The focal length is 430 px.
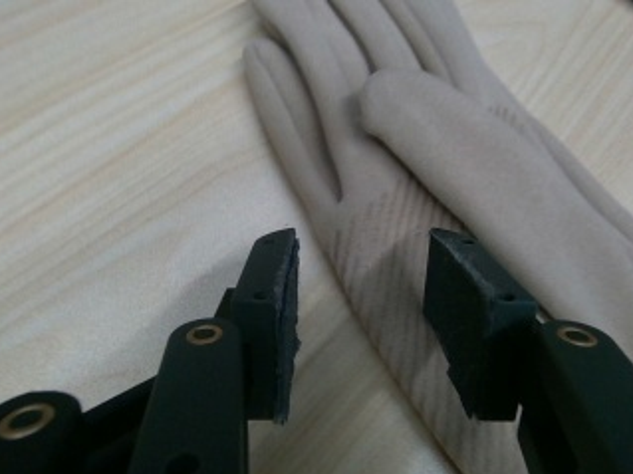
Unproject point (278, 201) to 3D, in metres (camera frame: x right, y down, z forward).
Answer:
(-0.011, -0.010, 0.126)

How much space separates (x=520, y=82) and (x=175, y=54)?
121mm

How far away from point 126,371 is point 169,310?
1.8cm

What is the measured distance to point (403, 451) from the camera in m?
0.10

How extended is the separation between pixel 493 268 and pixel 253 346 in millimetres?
45

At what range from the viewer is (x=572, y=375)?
57 mm

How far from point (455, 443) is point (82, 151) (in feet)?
0.41

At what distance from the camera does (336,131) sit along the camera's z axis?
0.12 meters

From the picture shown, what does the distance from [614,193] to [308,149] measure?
0.10 meters

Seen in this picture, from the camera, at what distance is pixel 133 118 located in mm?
132

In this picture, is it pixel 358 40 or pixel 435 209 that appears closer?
pixel 435 209

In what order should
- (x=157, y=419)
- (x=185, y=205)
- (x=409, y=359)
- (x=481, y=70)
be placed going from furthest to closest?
(x=481, y=70)
(x=185, y=205)
(x=409, y=359)
(x=157, y=419)

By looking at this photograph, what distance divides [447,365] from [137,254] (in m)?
0.08

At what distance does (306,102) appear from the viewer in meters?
0.12

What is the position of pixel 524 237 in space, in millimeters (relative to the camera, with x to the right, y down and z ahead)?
(48, 0, 98)

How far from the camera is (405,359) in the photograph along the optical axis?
0.10m

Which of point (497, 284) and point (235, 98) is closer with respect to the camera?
point (497, 284)

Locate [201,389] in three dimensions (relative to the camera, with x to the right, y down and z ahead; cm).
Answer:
(-1.5, 2.0, 5.7)

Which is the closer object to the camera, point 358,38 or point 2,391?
point 2,391

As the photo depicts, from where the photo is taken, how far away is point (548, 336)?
6.4 centimetres

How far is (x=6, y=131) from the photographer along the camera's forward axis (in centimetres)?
12.6

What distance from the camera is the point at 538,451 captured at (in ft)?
0.21

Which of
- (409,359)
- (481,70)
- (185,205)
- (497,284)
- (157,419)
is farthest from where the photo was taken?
(481,70)
